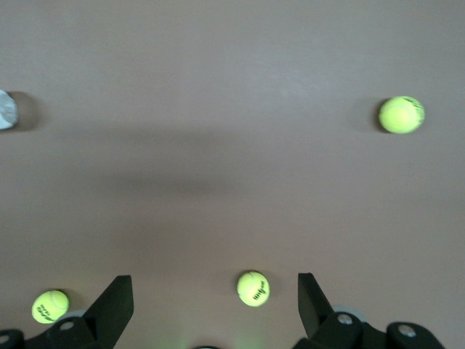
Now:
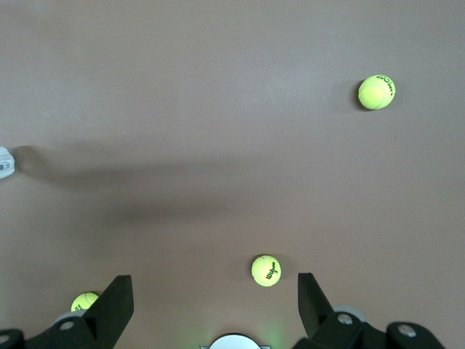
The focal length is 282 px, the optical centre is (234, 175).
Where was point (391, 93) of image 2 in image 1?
[420, 119]
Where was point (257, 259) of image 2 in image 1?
[245, 275]
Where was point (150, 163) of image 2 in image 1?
[139, 159]
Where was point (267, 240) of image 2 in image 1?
[258, 256]
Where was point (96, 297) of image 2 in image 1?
[64, 296]
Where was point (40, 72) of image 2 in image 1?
[18, 36]
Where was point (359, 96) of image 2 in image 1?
[381, 116]
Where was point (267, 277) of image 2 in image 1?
[254, 297]
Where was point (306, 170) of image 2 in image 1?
[311, 188]
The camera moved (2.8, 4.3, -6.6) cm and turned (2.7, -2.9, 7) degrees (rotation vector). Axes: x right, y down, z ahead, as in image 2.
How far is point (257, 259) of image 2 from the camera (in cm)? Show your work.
Match in image 1: (245, 275)
Lens distortion: small
Without the rotation = (245, 275) rotated by (-2.7, 2.9, -7) degrees = (273, 288)
Shift in y = 288 − 259 = 29 px
Pixels from centre = 288 − 175 = 113 px
Depth = (focal length × move down − pixels from centre × move ahead) / shift = (282 × 4.3 − 113 × (-6.6)) / 29 = (1212.6 − (-745.8)) / 29 = 1958.4 / 29 = 67.5 cm
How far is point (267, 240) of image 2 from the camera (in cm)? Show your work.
Match in image 1: (258, 256)
Lens distortion: small
Without the rotation = (258, 256) rotated by (-2.7, 2.9, -7) degrees = (284, 267)
Shift in y = 267 − 240 = 27 px
Pixels from centre = 267 − 175 = 92 px
Depth = (focal length × move down − pixels from centre × move ahead) / shift = (282 × 4.3 − 92 × (-6.6)) / 27 = (1212.6 − (-607.2)) / 27 = 1819.8 / 27 = 67.4 cm
